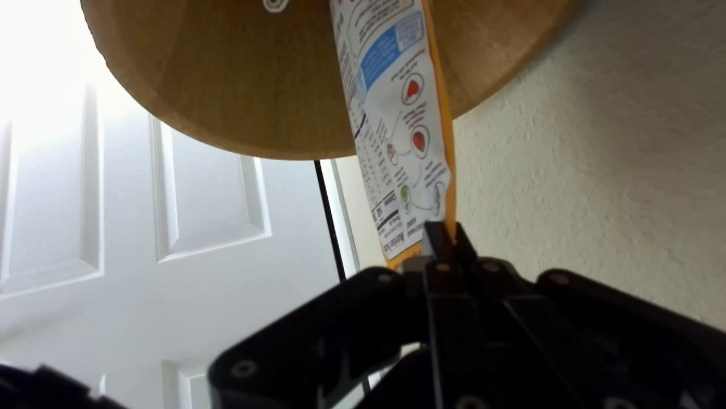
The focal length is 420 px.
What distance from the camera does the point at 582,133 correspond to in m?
0.327

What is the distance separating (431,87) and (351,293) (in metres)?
0.097

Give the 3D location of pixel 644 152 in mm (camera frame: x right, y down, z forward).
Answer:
(191, -37, 286)

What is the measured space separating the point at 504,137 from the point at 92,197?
824 millimetres

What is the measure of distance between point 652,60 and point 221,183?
754mm

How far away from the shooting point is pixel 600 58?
1.009ft

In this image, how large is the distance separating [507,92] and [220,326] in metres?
0.661

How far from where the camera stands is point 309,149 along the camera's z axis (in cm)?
38.8

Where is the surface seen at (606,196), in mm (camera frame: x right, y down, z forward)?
(181, -7, 313)

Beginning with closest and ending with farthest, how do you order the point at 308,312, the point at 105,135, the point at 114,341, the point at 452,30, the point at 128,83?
the point at 308,312
the point at 128,83
the point at 452,30
the point at 114,341
the point at 105,135

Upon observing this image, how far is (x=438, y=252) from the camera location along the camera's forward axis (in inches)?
5.52

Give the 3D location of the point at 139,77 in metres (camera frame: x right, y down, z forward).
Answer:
(-0.143, -0.081, 0.263)

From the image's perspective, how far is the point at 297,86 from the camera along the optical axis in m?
0.387

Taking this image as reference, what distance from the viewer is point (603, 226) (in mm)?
318

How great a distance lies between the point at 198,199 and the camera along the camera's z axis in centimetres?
84.3

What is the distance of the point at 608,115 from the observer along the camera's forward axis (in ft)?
1.005

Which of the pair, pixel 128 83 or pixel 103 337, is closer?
pixel 128 83

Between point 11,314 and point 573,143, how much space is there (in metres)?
0.997

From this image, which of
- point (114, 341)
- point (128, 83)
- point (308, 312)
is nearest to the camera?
point (308, 312)

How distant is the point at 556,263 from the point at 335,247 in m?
0.502

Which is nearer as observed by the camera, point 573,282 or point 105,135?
point 573,282

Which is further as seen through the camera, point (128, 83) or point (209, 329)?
point (209, 329)

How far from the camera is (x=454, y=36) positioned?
0.369 meters
